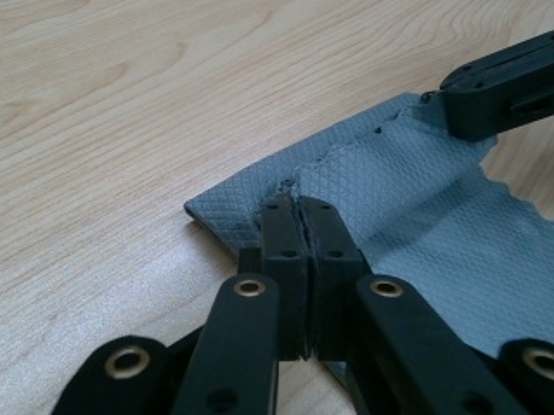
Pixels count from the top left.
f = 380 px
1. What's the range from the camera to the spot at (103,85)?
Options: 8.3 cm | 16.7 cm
16.7 cm
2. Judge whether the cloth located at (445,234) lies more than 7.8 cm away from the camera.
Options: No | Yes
Yes
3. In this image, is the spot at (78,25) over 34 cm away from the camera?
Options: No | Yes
No
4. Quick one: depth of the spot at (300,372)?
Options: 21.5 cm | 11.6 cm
11.6 cm
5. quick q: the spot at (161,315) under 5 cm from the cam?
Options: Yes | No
No
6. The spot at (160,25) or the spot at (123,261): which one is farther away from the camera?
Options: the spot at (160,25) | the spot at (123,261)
the spot at (160,25)
